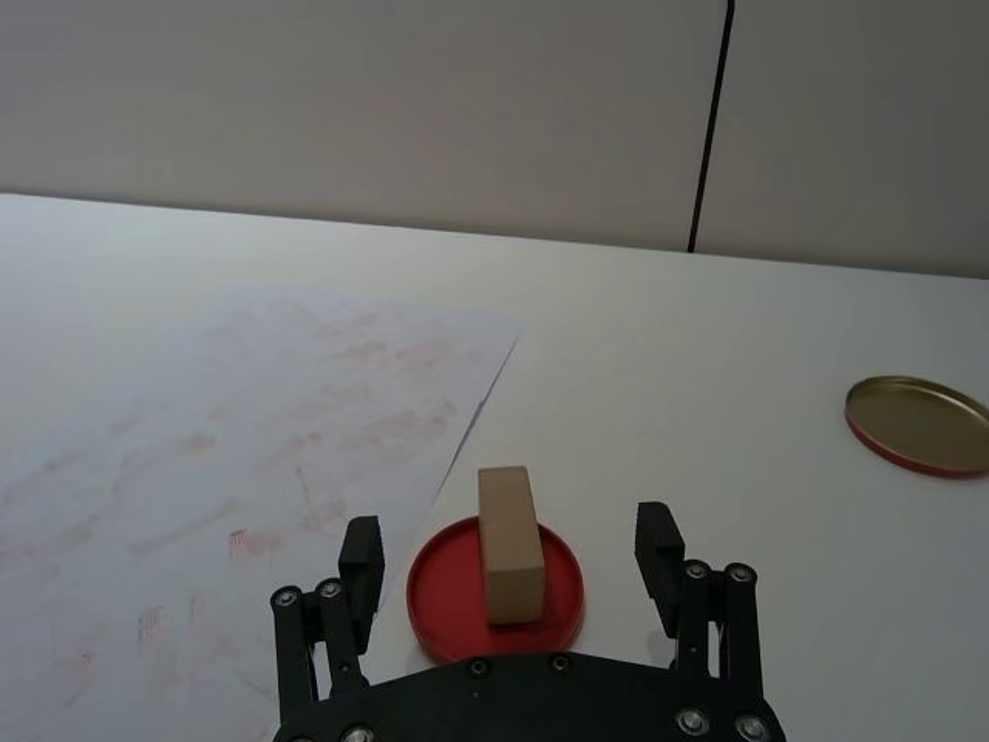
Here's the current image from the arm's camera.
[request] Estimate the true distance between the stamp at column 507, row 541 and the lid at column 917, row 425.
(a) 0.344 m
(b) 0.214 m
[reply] (b)
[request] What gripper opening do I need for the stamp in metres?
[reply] 0.020 m
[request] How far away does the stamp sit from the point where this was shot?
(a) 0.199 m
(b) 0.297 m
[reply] (a)
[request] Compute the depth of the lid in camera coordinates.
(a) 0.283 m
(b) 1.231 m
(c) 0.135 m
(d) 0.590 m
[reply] (a)
